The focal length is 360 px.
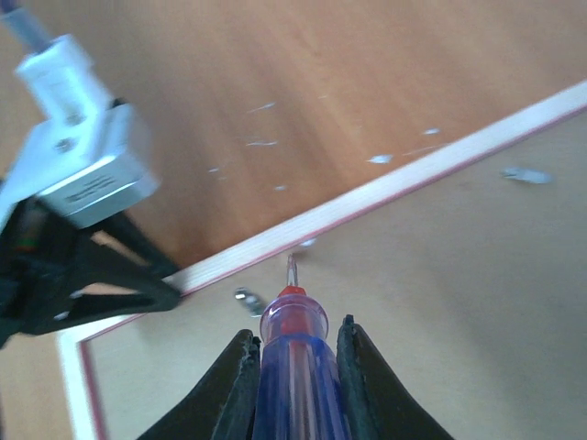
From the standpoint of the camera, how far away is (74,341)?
239mm

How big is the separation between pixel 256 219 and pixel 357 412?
0.20 metres

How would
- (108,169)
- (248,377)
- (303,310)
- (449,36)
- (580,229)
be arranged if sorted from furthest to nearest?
(449,36) → (580,229) → (108,169) → (303,310) → (248,377)

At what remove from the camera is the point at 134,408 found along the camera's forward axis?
0.743 ft

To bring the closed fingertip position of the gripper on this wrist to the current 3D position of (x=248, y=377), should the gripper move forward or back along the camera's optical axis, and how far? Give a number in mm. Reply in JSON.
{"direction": "back", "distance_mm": 27}

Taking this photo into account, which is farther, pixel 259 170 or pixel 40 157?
pixel 259 170

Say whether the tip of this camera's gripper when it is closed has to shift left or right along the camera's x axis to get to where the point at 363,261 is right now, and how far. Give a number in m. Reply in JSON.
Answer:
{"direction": "right", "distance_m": 0.043}

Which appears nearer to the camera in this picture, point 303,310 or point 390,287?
point 303,310

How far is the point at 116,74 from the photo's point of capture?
306 mm

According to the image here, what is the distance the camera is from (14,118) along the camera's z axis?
319mm

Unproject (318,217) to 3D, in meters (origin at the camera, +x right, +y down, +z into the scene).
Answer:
(0.017, 0.000, 0.234)

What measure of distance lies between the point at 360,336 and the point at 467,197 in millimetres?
174

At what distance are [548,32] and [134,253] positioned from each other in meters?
0.30

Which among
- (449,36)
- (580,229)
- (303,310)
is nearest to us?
(303,310)

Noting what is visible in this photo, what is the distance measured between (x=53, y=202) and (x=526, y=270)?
0.24 meters

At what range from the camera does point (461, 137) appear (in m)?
0.23

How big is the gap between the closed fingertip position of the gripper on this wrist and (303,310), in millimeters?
9

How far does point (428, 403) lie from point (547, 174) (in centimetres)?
15.3

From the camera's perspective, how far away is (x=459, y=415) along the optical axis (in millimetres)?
195

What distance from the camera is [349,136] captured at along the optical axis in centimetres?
25.0

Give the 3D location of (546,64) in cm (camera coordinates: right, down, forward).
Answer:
(16.6, -10.1, 23.3)

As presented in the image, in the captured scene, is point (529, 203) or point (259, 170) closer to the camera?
point (529, 203)

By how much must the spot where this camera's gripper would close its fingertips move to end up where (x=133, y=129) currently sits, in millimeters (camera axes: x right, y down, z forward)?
(-70, -70, 57)

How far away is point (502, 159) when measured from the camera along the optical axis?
224mm

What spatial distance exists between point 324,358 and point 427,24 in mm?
261

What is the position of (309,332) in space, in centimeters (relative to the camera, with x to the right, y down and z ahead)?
(0.4, 3.0, 9.4)

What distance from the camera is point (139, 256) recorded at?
218 mm
